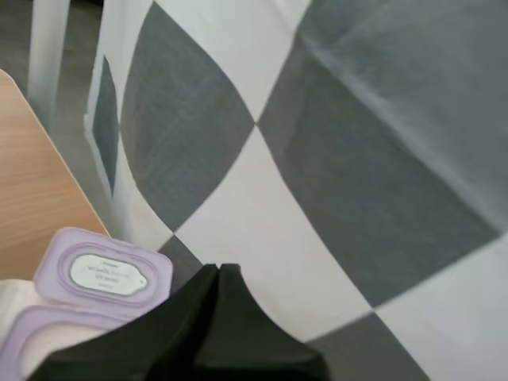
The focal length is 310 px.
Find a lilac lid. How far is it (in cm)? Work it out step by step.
Position in the image: (89, 269)
Edge pixels: (43, 258), (169, 291)
Size in the image = √((169 − 43)² + (291 − 258)²) = 130 px
Real size ≈ 10.7 cm
Depth = focal length × real size / size in the image = 310 × 10.7 / 130 = 25.5 cm
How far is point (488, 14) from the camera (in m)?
0.118
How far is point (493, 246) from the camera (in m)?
0.135
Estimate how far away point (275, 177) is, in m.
0.215
